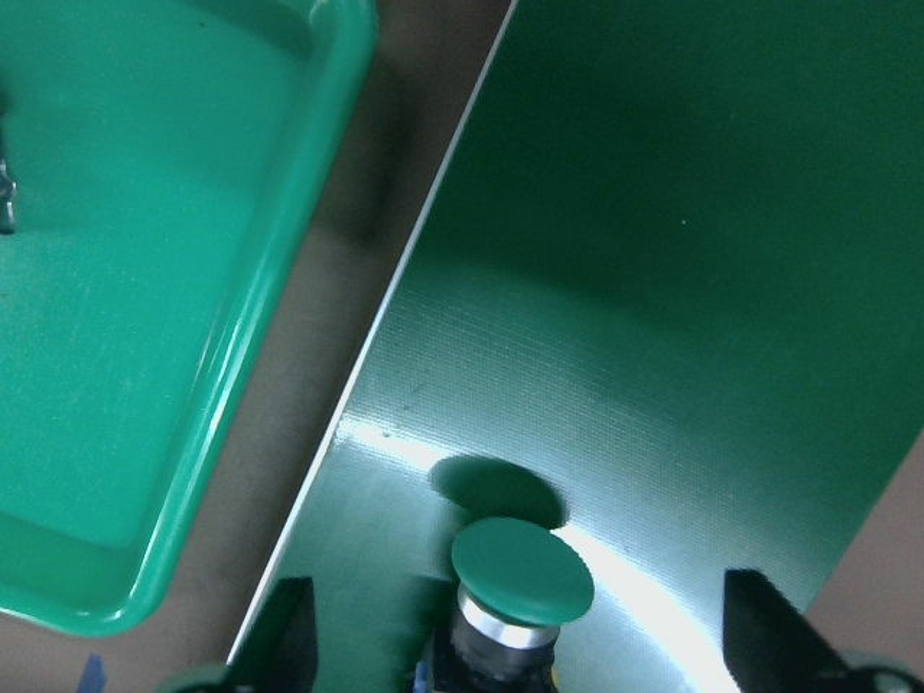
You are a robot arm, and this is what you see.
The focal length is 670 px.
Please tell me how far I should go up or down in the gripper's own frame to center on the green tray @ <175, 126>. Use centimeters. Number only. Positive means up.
12.3

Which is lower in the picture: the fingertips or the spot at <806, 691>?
the spot at <806, 691>

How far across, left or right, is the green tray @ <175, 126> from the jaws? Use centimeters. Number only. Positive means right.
-10.8

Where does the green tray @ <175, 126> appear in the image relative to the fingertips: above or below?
above

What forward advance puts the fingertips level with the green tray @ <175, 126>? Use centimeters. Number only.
7.5

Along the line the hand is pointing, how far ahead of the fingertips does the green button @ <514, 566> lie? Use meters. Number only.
0.012

